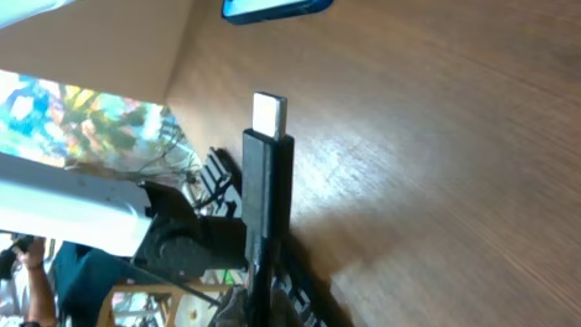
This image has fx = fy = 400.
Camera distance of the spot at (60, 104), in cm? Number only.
243.3
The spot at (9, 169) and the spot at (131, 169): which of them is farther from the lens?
spot at (131, 169)
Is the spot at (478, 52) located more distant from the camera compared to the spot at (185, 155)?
no
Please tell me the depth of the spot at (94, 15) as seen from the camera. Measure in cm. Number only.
76.7
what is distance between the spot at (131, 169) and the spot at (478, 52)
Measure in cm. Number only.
274.7
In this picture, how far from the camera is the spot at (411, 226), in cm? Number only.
33.8
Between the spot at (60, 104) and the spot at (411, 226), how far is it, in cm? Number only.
264.3
